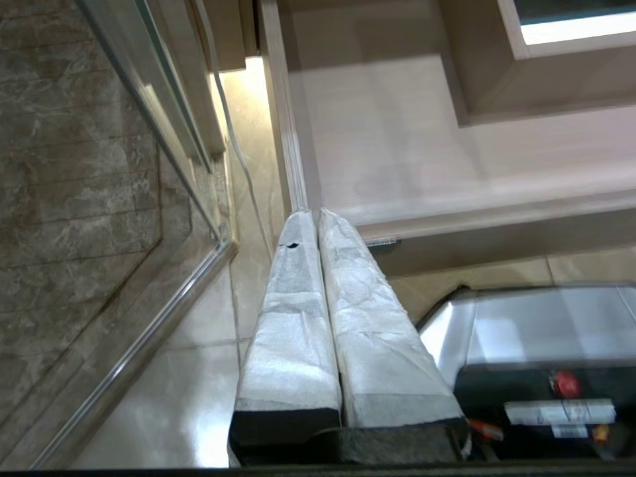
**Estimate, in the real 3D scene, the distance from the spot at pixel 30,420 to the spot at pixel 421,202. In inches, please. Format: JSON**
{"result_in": 26.5}

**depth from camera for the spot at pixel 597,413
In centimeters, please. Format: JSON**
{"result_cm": 52.3}

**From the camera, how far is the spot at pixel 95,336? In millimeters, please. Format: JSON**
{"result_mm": 671}

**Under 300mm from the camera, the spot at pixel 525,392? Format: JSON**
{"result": false}

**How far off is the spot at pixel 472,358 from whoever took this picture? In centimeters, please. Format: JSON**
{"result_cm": 51.8}

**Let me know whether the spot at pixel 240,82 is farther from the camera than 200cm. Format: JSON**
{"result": false}

